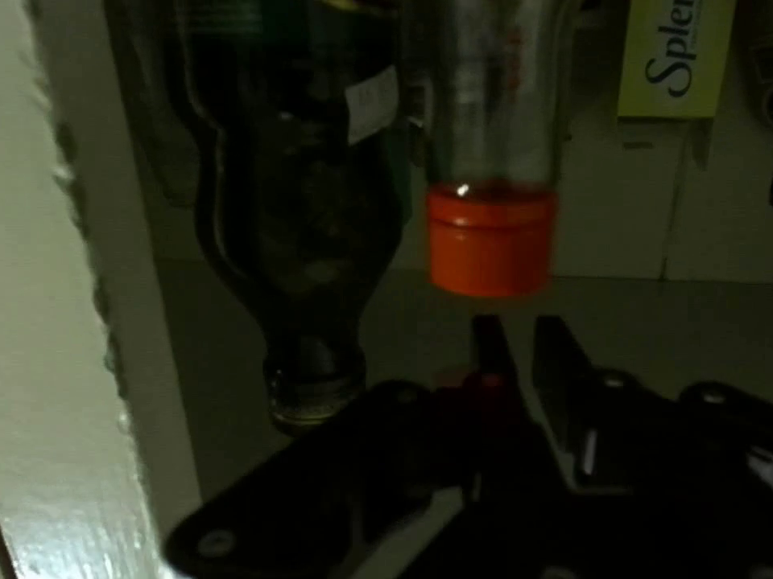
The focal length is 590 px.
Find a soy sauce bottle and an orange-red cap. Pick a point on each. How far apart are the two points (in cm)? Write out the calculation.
Soy sauce bottle: pixel (287, 87), depth ≈ 14.9 cm
Orange-red cap: pixel (491, 236), depth ≈ 13.3 cm
Difference in the image plane ≈ 6.3 cm
Depth difference = 14.9 - 13.3 = 1.6 cm
Total distance = √(difference in the image plane² + depth difference²) = √(6.3² + 1.6²) = 6.5 cm
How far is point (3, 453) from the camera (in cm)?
14.2
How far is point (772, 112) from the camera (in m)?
0.391
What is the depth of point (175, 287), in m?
0.483
